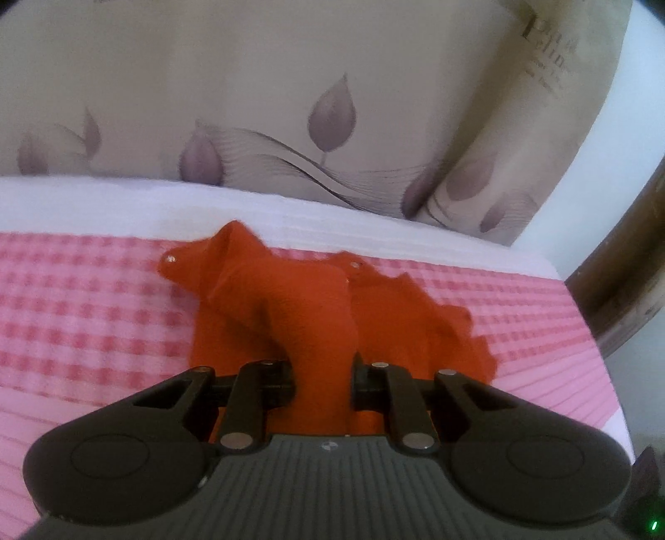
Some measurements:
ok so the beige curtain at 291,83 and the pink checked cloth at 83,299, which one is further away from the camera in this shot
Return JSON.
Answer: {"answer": "beige curtain"}
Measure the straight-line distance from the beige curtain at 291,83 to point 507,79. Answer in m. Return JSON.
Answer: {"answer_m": 0.242}
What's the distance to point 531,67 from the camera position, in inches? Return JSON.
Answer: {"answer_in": 8.6}
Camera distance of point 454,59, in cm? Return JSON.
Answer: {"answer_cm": 25.4}
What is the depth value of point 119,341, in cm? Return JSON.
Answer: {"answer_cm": 18.1}
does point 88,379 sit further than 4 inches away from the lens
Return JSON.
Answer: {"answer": true}
